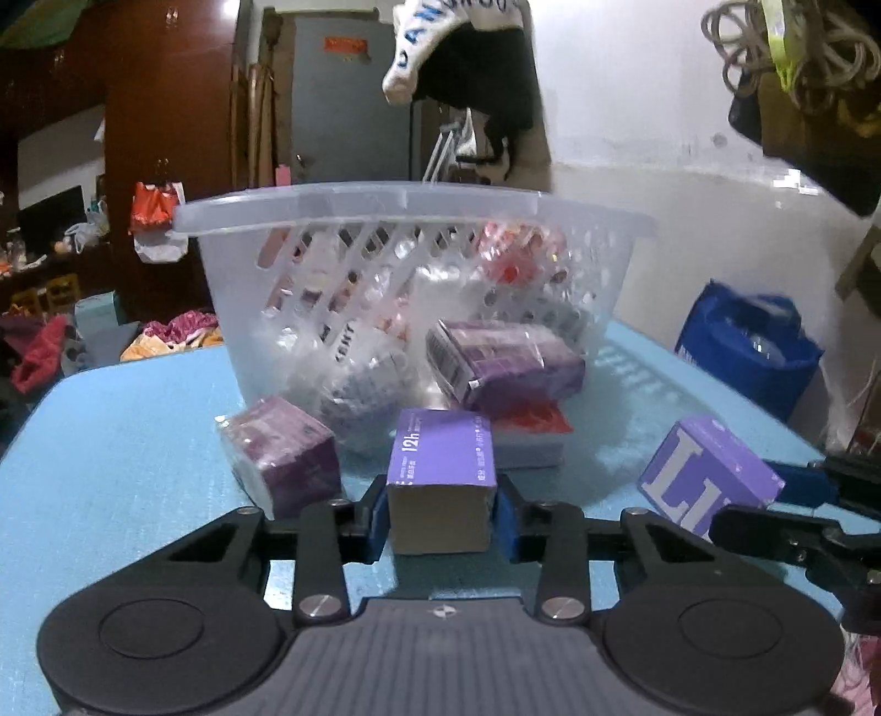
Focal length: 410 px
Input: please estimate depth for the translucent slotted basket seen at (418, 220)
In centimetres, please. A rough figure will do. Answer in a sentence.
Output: The translucent slotted basket seen at (418, 220) appears at a camera distance of 18 centimetres.
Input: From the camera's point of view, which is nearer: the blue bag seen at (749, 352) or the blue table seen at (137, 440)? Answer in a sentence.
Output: Weighing the blue bag seen at (749, 352) against the blue table seen at (137, 440) for camera distance, the nearer is the blue table.
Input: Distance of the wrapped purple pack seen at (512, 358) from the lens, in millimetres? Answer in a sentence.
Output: The depth of the wrapped purple pack seen at (512, 358) is 179 millimetres.
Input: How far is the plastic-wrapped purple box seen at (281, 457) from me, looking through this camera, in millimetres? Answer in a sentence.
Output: Seen from the camera, the plastic-wrapped purple box seen at (281, 457) lies at a depth of 148 millimetres.
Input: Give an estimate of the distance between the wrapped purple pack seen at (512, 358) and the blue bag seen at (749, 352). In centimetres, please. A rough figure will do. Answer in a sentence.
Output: The distance of the wrapped purple pack seen at (512, 358) from the blue bag seen at (749, 352) is about 54 centimetres.
